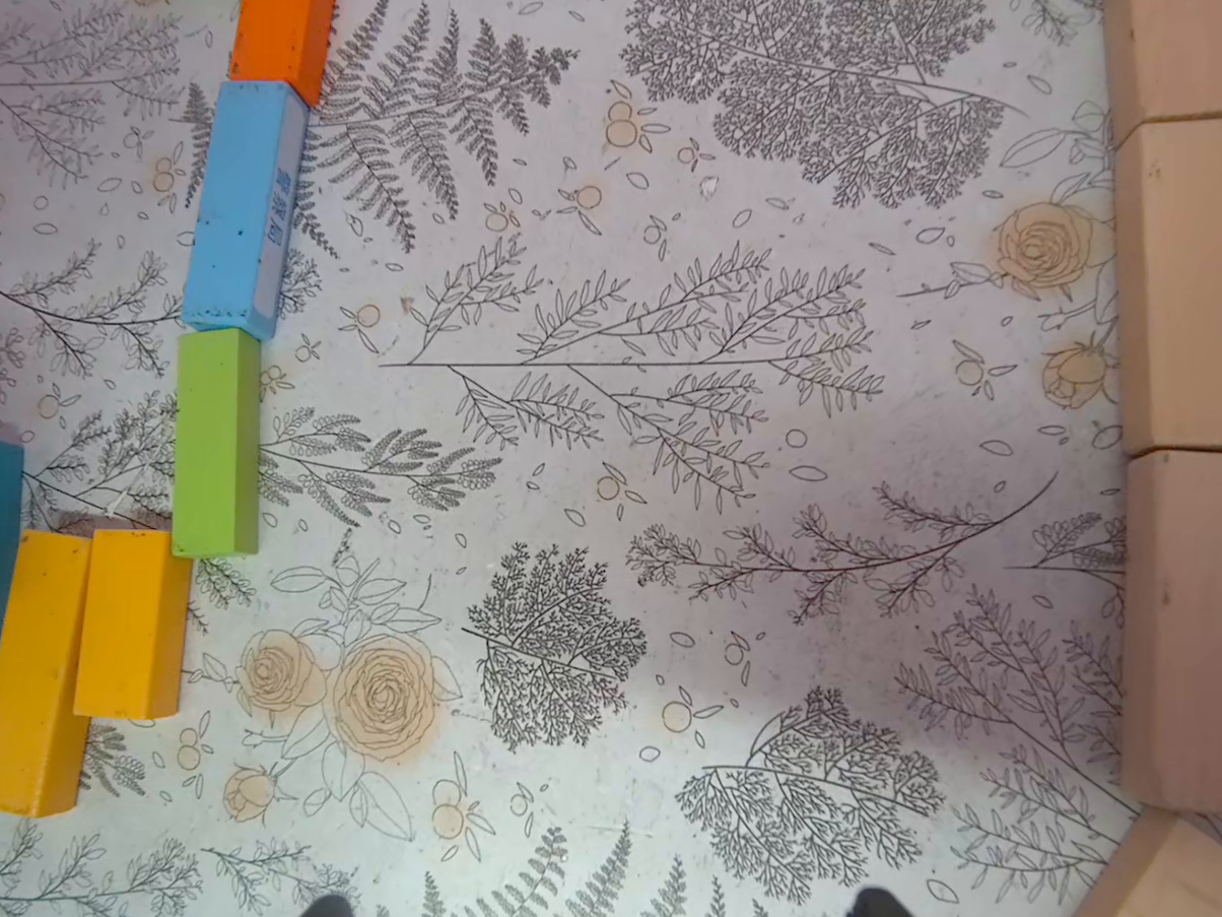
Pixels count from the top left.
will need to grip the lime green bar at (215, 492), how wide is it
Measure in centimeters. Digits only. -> 2.8
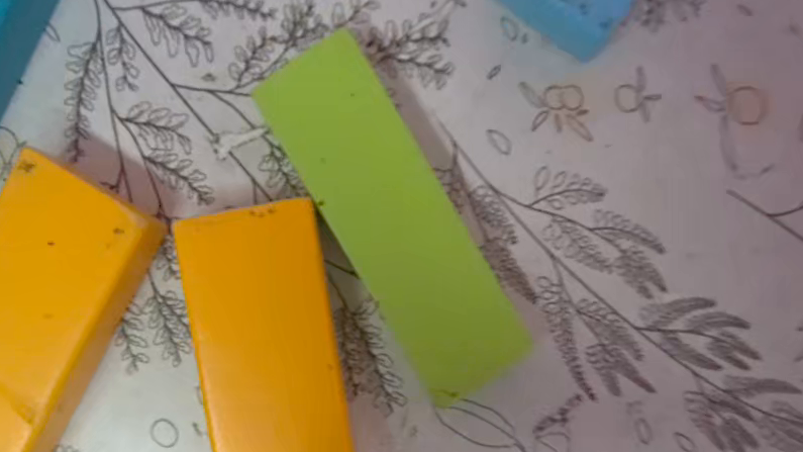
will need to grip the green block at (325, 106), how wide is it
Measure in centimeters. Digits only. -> 2.4
